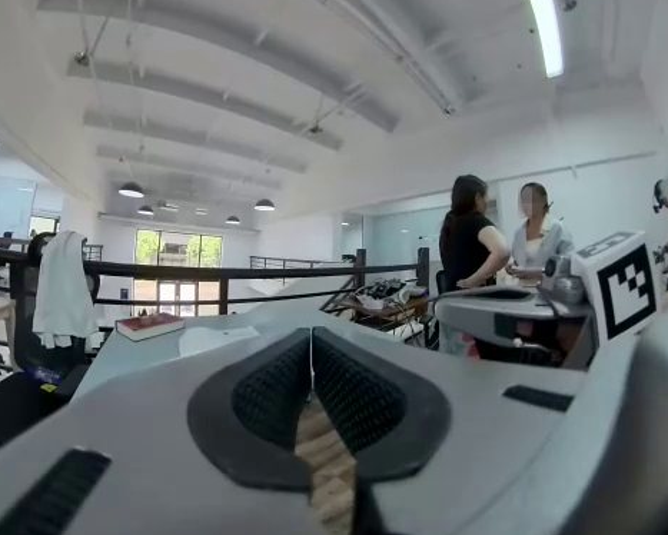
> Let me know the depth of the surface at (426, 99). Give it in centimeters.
Roughly 294.4 cm
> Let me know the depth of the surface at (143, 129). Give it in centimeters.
Roughly 303.8 cm
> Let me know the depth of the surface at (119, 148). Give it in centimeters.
Roughly 336.9 cm
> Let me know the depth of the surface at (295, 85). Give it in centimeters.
Roughly 273.1 cm
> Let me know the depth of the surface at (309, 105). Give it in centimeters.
Roughly 329.2 cm
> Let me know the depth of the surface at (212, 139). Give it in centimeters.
Roughly 413.8 cm
